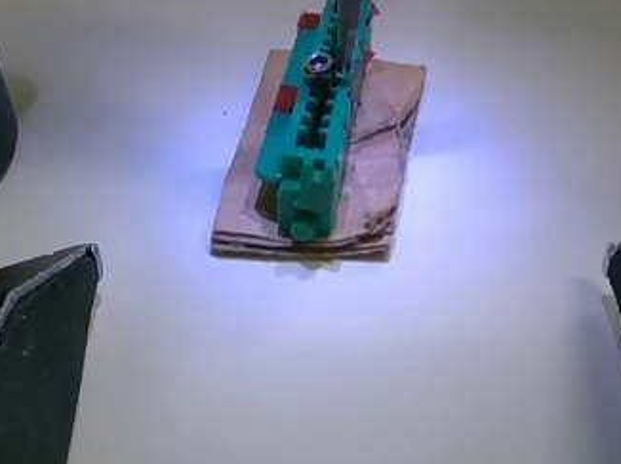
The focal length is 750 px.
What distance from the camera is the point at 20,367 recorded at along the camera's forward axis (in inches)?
2.89

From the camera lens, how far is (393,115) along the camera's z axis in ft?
0.423

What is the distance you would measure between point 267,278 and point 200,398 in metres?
0.021

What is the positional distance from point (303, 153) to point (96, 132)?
0.047 metres

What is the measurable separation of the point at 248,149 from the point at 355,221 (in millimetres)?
25

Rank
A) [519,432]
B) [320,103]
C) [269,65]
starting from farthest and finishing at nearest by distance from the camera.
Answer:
[269,65] → [320,103] → [519,432]

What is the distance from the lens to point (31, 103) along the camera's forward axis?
13.6cm

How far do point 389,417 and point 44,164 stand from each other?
7.1cm

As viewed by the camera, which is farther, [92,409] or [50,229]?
[50,229]

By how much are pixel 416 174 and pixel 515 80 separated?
0.108 feet

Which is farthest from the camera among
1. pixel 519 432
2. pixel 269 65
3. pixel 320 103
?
pixel 269 65

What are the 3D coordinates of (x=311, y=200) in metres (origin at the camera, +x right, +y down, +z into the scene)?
(0.000, -0.004, 0.105)

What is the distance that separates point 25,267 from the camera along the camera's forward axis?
84 millimetres

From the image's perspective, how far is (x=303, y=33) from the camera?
0.133m

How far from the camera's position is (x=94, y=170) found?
12.4cm

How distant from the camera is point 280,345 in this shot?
102mm

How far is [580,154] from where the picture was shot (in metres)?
0.128

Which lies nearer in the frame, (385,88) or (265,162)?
(265,162)

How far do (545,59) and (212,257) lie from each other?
0.079 m

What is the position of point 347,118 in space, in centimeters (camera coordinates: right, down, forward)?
(0.6, -1.7, 11.2)

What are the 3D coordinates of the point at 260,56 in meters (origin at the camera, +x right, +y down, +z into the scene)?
(-0.010, -0.034, 0.146)

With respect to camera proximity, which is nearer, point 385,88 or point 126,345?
point 126,345

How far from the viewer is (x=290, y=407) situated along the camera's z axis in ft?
0.316
